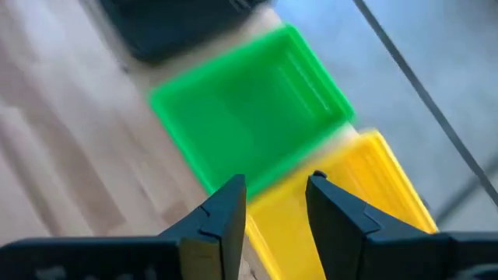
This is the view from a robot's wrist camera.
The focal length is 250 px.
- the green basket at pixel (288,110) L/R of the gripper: Right.
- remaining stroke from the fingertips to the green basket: 0.248 m.
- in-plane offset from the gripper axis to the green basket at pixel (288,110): Right by 0.037 m, down by 0.028 m.
